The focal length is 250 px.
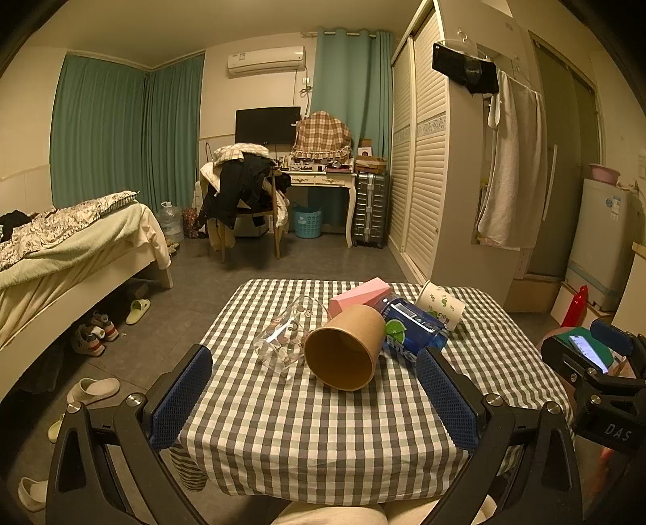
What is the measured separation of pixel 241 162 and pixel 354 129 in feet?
4.735

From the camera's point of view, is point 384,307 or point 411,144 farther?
point 411,144

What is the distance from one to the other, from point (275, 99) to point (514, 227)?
2.508 m

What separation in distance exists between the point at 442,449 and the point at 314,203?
2.559 m

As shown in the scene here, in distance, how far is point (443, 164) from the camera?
1.099 meters

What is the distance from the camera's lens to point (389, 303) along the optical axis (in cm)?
33.9

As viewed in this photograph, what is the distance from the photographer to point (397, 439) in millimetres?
207

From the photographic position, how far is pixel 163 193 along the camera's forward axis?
2780 mm

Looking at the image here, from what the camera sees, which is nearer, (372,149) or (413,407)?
(413,407)

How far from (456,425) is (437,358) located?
33 millimetres

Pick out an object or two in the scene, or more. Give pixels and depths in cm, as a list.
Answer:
- brown paper cup (347, 351): 32.6 cm
- pink rectangular box (359, 297): 38.2 cm
- grey-and-white checked cloth (323, 436): 21.7 cm

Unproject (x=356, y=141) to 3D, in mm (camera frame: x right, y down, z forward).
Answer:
(438, -1392, 2272)

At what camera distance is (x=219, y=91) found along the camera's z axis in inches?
84.99

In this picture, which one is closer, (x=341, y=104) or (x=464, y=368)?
(x=464, y=368)

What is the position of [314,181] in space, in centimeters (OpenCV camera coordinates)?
(0.4, -85.9, 211.6)

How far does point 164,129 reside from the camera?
7.893 feet

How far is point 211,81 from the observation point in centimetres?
210.4

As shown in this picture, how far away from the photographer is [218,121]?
232.3cm
